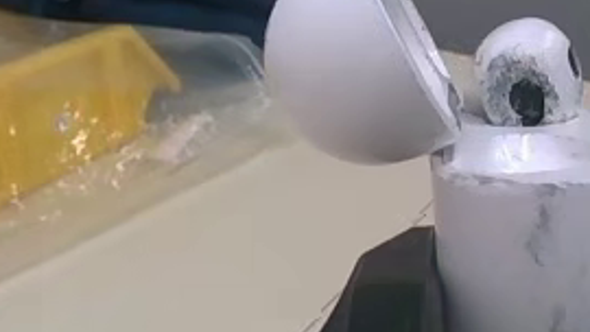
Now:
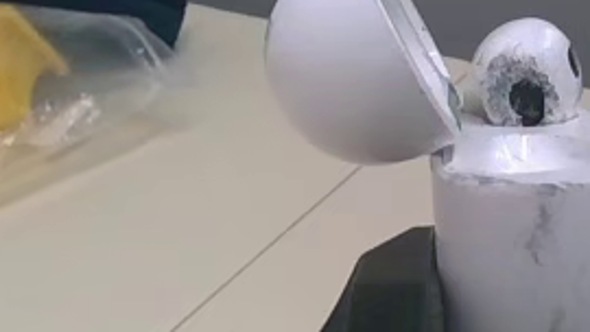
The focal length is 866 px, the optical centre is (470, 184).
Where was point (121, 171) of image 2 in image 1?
[239, 183]
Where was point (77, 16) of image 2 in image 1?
[190, 35]
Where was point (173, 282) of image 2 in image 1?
[301, 289]
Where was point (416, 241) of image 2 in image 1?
on the gripper
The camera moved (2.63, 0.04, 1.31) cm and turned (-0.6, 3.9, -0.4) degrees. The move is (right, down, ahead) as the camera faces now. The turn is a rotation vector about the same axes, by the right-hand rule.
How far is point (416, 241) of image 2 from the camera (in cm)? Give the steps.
In image 1: it moves with the camera, so can't triangulate
Depth by eye: about 8.7 cm
